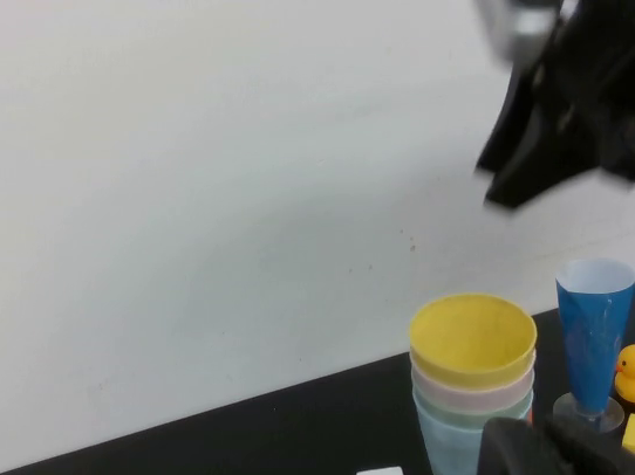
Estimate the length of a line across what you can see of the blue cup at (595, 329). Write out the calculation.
Physical size ~ 13.2 cm
Endpoints: (595, 259), (595, 419)
Size in pixels = 419 - 259 = 160 px
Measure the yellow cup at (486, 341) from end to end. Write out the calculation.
Physical size ~ 7.7 cm
Endpoints: (410, 341), (534, 341)
Size in pixels = 534 - 410 = 124 px
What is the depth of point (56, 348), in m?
0.614
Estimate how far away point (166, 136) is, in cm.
56.0
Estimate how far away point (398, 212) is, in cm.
65.1
